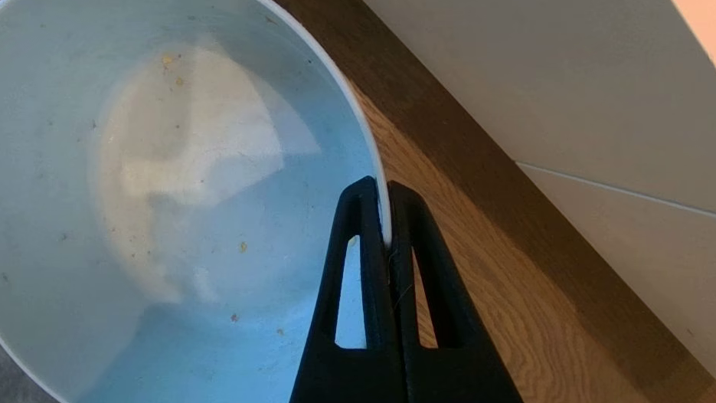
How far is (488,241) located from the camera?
2.316 ft

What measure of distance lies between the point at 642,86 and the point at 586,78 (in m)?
0.038

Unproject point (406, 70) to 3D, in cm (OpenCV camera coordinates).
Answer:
(5.9, -16.2, 62.0)

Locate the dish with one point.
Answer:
(141, 196)

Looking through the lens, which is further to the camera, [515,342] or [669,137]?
[515,342]

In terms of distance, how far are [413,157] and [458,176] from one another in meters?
0.072

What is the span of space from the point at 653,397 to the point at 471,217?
1.649ft

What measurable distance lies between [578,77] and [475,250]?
422 millimetres

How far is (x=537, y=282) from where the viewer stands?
74.4 cm

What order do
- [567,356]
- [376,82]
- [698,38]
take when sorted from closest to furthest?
[698,38] → [376,82] → [567,356]

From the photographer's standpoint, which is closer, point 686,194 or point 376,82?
point 686,194

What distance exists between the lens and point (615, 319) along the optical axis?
31.18 inches

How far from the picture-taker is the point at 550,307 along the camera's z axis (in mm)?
756

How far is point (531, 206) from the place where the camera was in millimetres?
715

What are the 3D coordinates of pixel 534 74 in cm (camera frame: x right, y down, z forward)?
(12.0, -8.7, 34.4)

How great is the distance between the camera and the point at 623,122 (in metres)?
0.313

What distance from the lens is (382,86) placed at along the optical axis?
0.615 m

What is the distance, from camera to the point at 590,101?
32.0 cm
